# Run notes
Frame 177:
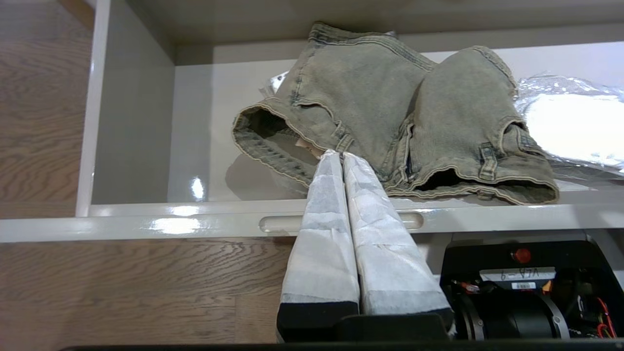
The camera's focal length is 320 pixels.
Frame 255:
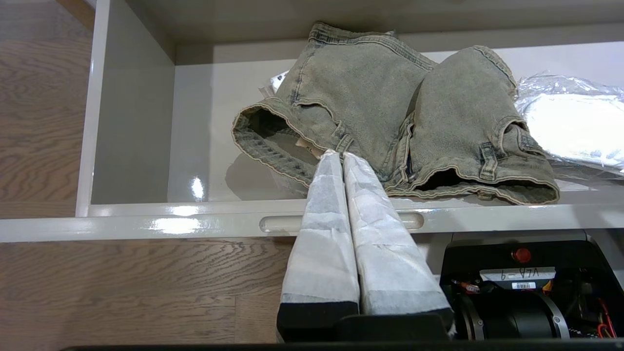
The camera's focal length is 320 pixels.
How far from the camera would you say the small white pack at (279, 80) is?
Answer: 45.1 centimeters
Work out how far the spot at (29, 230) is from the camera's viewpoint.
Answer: 29.9 centimeters
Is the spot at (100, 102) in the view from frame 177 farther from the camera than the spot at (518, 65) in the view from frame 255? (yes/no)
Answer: no
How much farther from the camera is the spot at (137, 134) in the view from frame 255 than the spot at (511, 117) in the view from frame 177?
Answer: 7.4 centimeters
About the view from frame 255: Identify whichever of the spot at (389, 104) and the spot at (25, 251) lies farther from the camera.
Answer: the spot at (25, 251)
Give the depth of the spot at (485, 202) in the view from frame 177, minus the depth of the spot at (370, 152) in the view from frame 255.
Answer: -10.0 centimeters
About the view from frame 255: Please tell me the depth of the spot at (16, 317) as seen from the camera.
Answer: 48.2 centimeters
